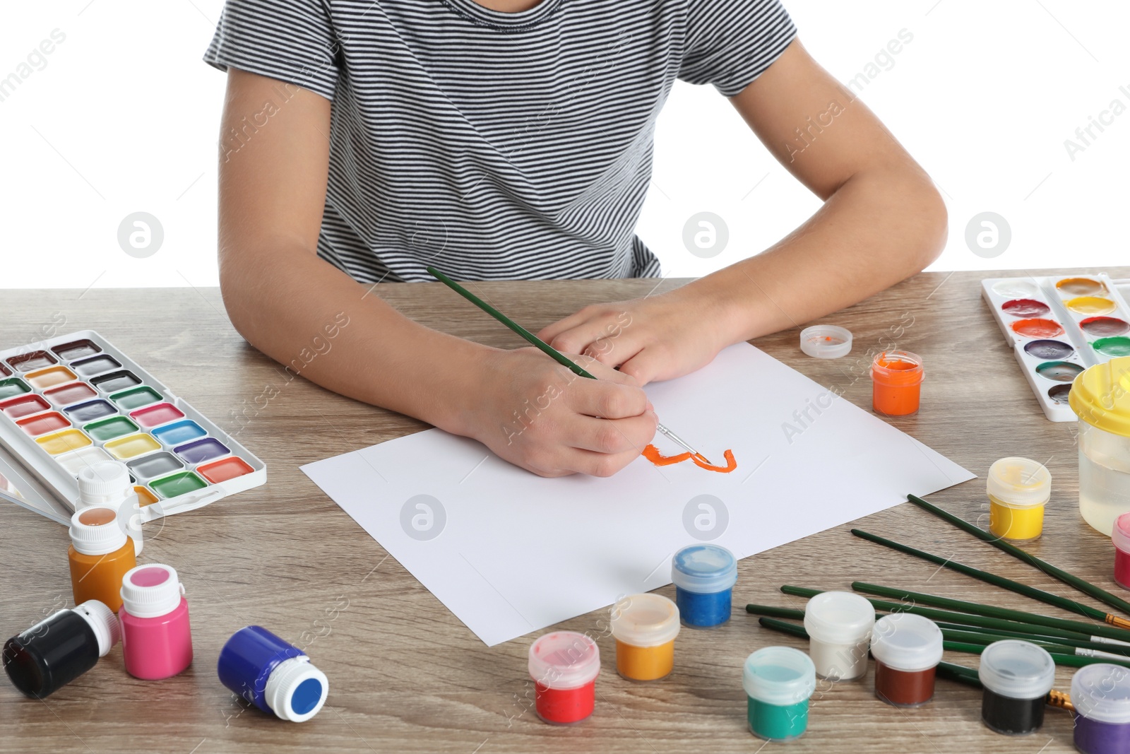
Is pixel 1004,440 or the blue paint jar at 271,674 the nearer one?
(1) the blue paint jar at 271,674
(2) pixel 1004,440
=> 1
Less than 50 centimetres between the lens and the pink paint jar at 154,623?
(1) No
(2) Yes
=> 1
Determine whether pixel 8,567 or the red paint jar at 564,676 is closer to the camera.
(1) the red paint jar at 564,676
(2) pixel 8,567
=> 1
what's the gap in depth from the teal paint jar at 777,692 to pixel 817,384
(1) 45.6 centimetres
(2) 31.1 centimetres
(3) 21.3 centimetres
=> 2
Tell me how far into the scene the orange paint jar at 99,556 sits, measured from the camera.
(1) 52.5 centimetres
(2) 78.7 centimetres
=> 2
